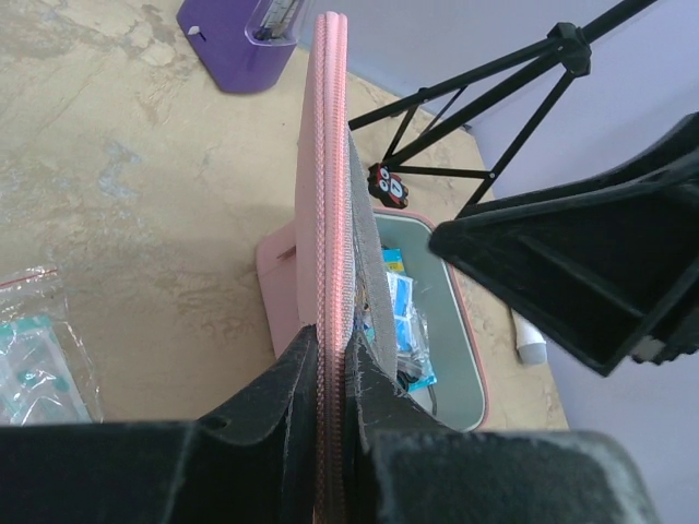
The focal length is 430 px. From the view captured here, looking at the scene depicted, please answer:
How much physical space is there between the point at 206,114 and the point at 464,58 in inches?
20.45

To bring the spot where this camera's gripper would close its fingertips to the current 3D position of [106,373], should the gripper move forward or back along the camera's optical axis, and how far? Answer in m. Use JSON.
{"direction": "forward", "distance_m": 0.157}

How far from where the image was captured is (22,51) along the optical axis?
344mm

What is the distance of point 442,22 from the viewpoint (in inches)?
26.91

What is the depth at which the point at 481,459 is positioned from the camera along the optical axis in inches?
1.23

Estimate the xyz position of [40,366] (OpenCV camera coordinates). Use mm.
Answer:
(-209, 67, 279)

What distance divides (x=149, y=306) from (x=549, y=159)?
0.815m

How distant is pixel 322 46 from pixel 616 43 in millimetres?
877

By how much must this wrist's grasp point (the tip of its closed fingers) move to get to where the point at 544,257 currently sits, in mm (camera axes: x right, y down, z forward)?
(78, -28, 10)

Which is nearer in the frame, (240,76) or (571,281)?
(571,281)

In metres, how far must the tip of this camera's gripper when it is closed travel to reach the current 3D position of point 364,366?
0.046

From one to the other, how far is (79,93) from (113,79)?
3.9 centimetres

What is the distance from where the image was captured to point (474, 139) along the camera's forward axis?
968 mm

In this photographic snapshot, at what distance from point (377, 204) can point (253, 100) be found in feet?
0.711

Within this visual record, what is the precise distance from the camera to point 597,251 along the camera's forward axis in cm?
15.0

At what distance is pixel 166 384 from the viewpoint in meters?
0.332

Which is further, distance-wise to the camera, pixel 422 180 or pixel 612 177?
pixel 422 180

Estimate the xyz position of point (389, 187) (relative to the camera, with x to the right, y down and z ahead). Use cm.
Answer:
(4.8, -11.3, 61.8)

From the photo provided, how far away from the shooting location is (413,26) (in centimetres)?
67.8

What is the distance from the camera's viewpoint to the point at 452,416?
0.510m

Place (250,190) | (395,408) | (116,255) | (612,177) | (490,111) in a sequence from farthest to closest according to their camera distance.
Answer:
(490,111) → (250,190) → (116,255) → (612,177) → (395,408)

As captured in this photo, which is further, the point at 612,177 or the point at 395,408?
the point at 612,177

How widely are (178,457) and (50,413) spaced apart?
31.8 centimetres

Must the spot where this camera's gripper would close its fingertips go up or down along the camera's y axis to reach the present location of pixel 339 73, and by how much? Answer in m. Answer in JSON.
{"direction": "up", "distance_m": 0.092}

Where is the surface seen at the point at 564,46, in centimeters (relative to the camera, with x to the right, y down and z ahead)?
(21.8, -23.0, 44.2)

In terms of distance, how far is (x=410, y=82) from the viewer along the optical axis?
791 millimetres

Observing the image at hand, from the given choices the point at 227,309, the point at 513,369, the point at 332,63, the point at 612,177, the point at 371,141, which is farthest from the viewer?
the point at 513,369
